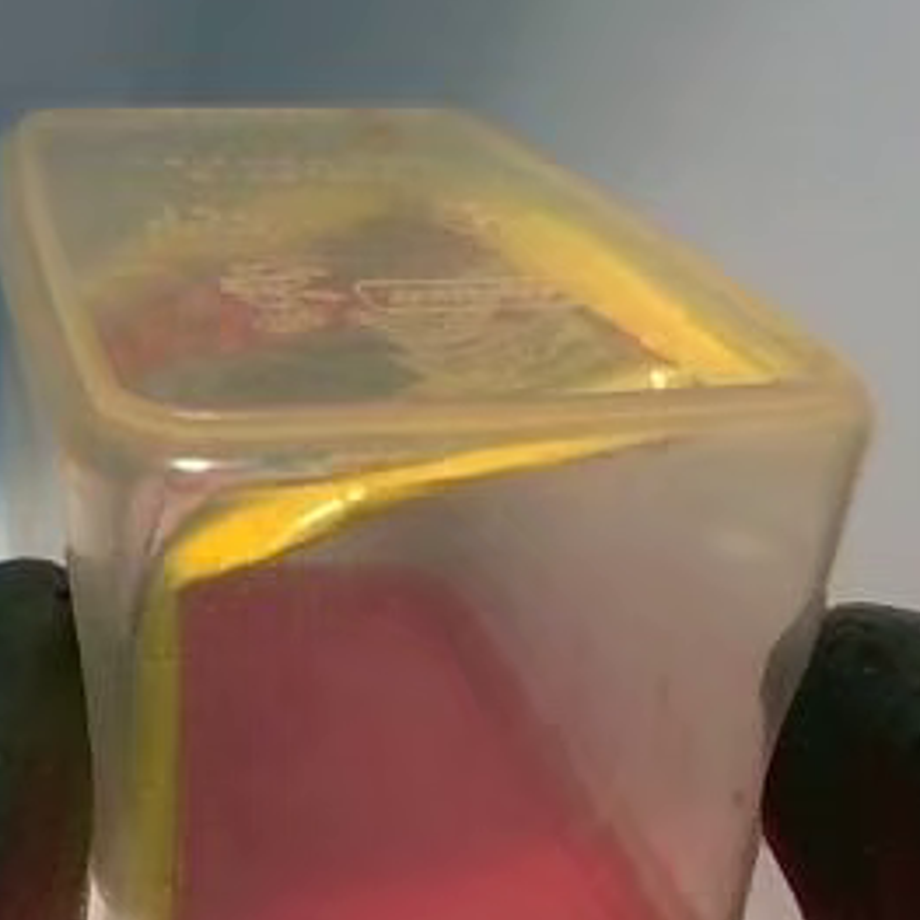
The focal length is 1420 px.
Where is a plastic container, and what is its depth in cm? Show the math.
Position in the image: (439, 487)
Edge pixels: (88, 676), (810, 629)
Apparent size = √((810 - 88)² + (676 - 629)²) = 724 px
True size ≈ 4.5 cm
Distance from the camera = focal length · true size / apparent size = 1420 · 4.5 / 724 = 8.8 cm
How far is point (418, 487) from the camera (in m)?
0.082
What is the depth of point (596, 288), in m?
0.109
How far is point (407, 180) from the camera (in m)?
0.130
